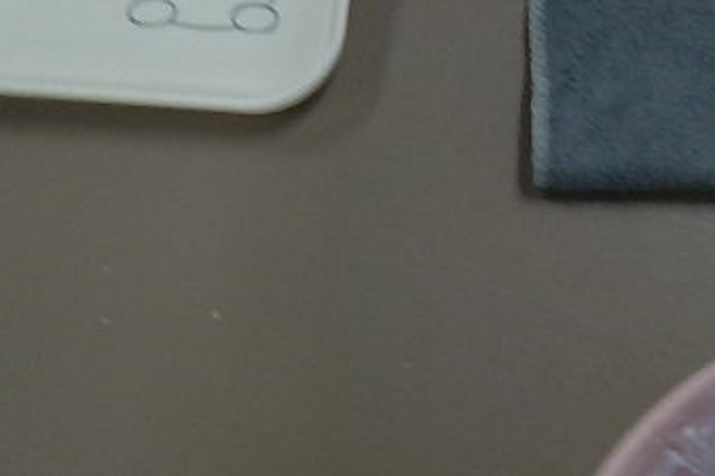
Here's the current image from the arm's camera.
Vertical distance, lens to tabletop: 36.1 cm
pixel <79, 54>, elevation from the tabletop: 0.0 cm
